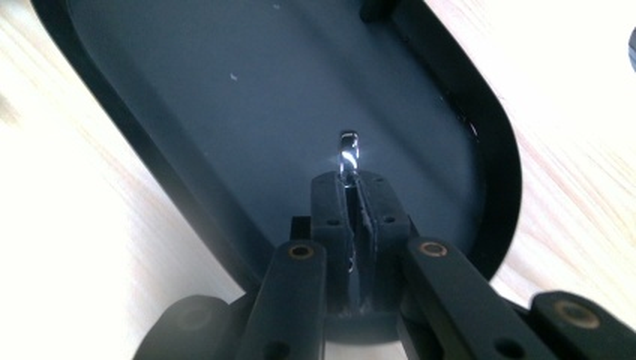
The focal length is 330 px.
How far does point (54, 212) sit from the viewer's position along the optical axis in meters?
0.171

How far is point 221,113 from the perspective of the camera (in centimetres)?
18.0

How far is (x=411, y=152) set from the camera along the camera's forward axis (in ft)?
0.608

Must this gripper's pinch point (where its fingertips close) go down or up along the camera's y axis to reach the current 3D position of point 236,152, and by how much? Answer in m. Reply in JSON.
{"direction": "up", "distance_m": 0.024}

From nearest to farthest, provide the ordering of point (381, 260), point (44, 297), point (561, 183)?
point (381, 260) → point (44, 297) → point (561, 183)

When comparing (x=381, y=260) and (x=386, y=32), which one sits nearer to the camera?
(x=381, y=260)

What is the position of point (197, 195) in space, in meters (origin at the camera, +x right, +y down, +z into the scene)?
(-0.065, 0.008, 0.177)

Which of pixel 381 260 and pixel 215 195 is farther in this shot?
pixel 215 195

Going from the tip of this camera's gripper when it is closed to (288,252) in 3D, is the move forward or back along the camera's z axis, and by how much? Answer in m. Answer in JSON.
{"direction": "back", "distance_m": 0.039}

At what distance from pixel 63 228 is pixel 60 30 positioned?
0.109 metres

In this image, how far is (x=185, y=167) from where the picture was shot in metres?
0.177

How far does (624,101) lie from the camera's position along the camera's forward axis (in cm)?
19.3

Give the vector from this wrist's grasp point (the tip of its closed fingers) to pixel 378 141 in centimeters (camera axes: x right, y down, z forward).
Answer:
(2.6, -3.0, 7.2)

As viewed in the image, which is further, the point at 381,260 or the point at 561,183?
the point at 561,183

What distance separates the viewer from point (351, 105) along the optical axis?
185 millimetres

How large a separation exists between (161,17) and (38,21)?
0.066 m

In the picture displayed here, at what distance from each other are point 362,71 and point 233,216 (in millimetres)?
109

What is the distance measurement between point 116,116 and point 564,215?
261mm

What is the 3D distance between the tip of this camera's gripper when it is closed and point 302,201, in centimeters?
7.0

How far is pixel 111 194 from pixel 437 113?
0.186 m

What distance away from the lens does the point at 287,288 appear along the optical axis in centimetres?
6.2

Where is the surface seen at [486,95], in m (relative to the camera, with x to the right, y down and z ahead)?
(0.088, -0.044, 0.167)

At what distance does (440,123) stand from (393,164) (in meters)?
0.036

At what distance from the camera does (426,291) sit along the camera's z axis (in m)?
0.062

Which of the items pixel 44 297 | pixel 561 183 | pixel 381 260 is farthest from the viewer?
pixel 561 183

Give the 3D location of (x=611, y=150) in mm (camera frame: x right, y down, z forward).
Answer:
(175, -18, 192)

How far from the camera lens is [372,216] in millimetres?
82
